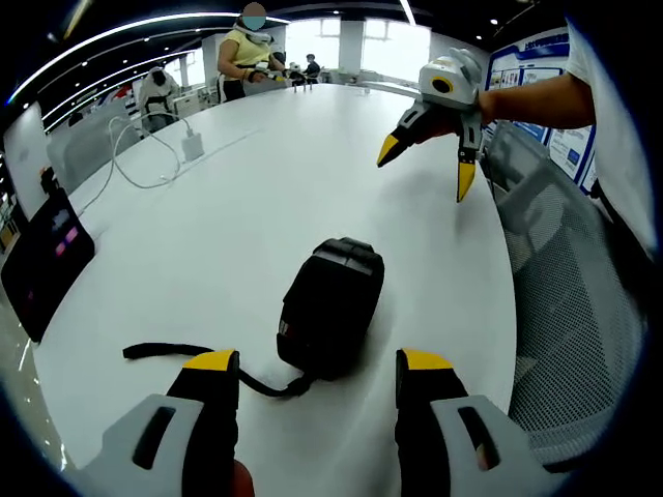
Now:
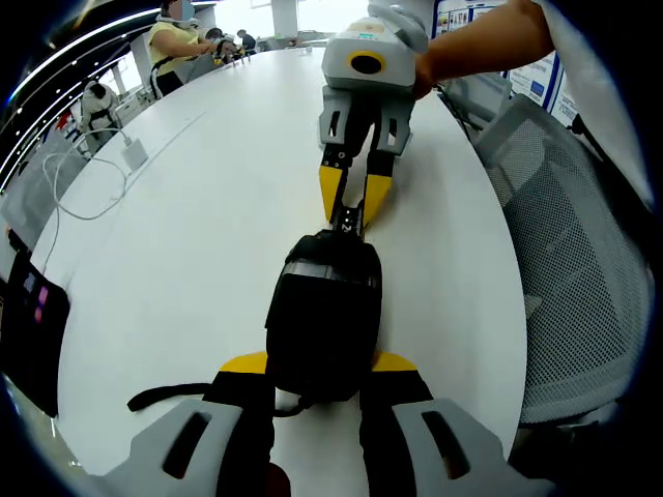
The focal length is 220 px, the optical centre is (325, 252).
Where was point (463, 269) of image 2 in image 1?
[463, 310]
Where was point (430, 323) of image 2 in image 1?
[422, 349]
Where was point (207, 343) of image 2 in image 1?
[221, 316]
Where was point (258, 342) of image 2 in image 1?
[267, 326]
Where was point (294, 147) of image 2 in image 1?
[338, 178]
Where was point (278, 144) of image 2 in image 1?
[324, 172]
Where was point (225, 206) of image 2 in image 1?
[268, 212]
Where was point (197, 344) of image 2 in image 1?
[211, 315]
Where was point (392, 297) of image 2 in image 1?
[393, 318]
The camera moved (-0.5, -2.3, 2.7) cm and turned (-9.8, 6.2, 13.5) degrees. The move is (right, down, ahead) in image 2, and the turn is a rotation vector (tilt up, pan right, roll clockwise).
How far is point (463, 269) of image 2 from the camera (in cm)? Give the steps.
In image 1: (463, 310)
Lens distortion: too large to triangulate
Estimated depth ~ 18.0 cm
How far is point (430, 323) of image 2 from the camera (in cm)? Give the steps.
In image 1: (422, 349)
Lens distortion: too large to triangulate
Estimated depth ~ 15.7 cm
